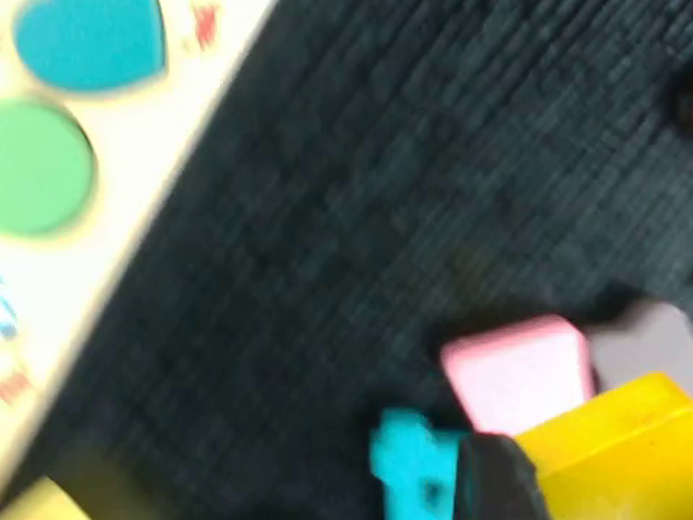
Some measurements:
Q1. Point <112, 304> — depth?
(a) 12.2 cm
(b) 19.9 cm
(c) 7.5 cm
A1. b

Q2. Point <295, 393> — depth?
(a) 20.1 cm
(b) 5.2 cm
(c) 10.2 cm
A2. a

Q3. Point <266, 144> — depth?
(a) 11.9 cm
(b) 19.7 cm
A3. b

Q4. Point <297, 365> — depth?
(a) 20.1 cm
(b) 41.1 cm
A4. a

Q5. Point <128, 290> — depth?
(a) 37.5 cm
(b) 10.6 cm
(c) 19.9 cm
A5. c

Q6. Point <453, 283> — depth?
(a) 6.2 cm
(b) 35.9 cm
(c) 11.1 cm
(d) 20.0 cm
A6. d

